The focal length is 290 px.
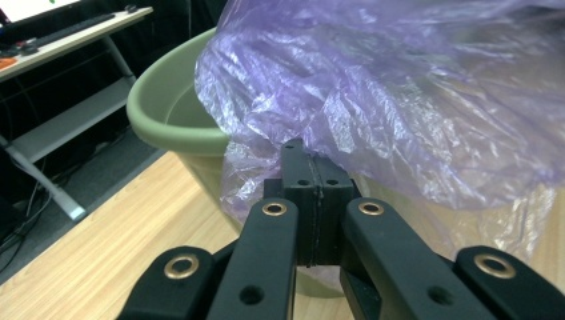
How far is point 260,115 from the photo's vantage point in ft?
0.403

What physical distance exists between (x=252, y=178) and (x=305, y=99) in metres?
0.039

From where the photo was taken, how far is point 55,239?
4.620ft

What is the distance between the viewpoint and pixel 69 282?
1.109ft

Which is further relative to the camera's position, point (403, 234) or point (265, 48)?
point (265, 48)

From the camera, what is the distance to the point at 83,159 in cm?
189.3

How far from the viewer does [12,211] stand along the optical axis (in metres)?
1.358

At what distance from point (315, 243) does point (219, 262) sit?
34 millimetres

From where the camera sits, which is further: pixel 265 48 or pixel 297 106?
pixel 265 48

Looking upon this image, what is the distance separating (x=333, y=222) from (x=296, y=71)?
7.9 centimetres

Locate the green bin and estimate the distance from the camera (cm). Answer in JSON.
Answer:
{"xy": [173, 130], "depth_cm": 14.0}

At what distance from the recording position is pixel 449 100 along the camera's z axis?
103 millimetres

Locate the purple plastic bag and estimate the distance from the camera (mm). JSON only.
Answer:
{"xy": [415, 94], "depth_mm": 104}

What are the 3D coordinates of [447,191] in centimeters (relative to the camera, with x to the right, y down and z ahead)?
(5.6, 1.1, 9.8)

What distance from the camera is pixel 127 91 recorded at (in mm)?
1890

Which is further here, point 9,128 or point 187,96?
point 9,128

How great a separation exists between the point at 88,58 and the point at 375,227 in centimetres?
220.3

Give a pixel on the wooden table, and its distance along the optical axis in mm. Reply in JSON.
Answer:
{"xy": [100, 246], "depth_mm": 372}

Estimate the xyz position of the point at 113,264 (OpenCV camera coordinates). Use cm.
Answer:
(-20.1, 12.5, 34.3)

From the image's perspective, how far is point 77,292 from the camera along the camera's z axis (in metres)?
0.324
